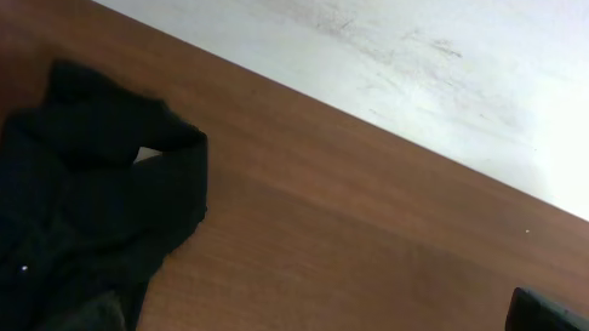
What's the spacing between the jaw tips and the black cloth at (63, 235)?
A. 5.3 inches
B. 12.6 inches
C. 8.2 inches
B
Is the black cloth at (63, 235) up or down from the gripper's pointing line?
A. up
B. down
B
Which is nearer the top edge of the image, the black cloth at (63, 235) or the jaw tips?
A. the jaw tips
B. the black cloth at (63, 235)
B
